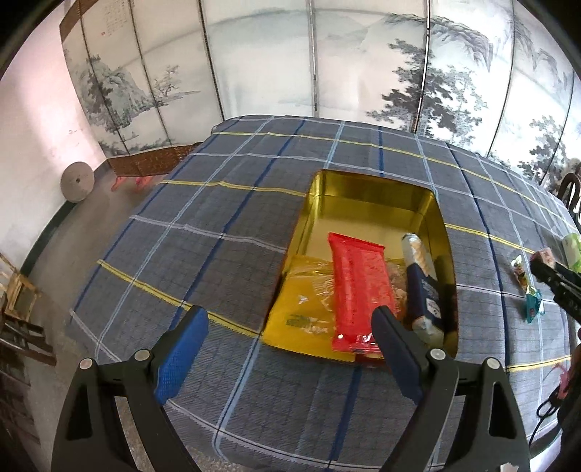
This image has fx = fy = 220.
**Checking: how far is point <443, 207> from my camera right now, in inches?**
I'd estimate 12.2 in.

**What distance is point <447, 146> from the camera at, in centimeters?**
It's roughly 46.0 cm from the lens.

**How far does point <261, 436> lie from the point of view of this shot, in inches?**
I'd estimate 5.6 in.

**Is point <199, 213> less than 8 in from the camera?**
no

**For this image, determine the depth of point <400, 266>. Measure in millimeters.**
212 mm.

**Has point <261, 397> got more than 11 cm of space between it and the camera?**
yes

